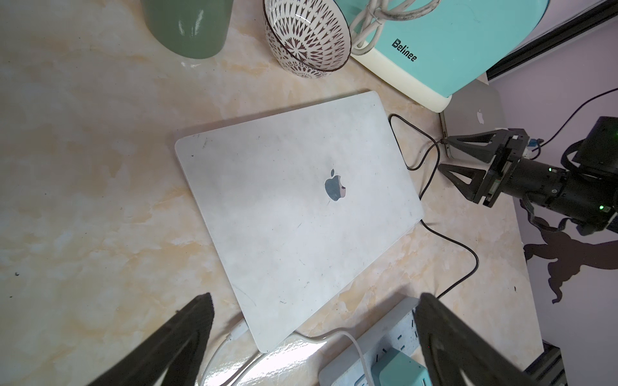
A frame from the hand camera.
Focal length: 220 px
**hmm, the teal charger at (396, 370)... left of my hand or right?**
From what I can see, right.

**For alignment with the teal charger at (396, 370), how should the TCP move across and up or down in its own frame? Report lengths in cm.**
To center the teal charger at (396, 370) on the tool axis, the gripper moves 9.1 centimetres right and 17.9 centimetres down.

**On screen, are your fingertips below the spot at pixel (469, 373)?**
No.

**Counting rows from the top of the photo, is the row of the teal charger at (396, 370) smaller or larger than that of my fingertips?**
The row number is larger for the teal charger at (396, 370).

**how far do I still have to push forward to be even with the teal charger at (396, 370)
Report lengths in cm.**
I'd say 6.0 centimetres.

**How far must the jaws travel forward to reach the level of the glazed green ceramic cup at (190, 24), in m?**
Looks like 0.174 metres.

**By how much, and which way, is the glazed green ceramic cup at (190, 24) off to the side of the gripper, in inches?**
Roughly 4.3 inches left for the glazed green ceramic cup at (190, 24).

